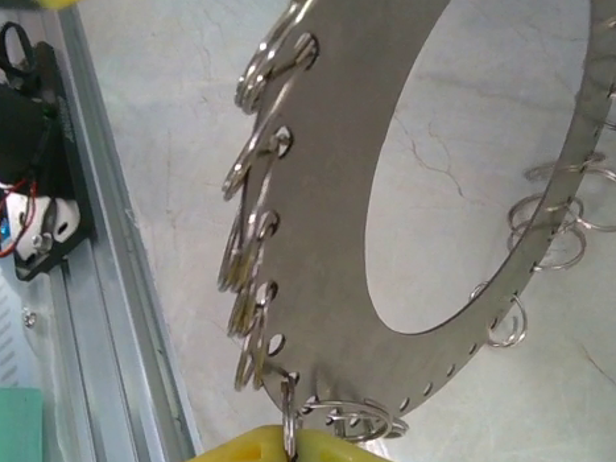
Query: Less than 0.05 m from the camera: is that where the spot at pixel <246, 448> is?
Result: No.
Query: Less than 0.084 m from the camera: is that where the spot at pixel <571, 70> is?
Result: No.
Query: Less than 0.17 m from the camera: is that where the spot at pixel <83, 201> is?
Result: No.
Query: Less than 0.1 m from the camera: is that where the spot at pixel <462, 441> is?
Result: No.
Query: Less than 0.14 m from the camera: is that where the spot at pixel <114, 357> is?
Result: No.
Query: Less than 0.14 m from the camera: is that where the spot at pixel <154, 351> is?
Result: No.
